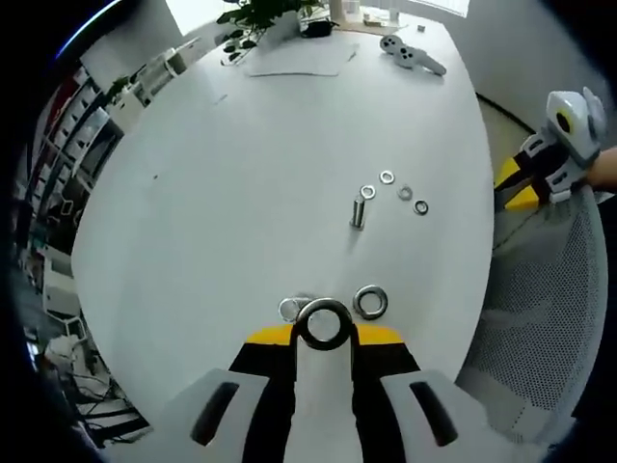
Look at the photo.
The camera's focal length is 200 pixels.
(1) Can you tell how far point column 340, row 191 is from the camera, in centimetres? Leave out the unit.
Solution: 24.5
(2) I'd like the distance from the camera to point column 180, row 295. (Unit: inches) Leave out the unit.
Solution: 9.0
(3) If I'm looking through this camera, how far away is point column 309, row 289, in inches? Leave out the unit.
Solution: 8.4
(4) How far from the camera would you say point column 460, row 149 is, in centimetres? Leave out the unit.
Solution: 24.6
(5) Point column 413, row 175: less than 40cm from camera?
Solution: Yes
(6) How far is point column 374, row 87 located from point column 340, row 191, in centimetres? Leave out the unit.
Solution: 25.8
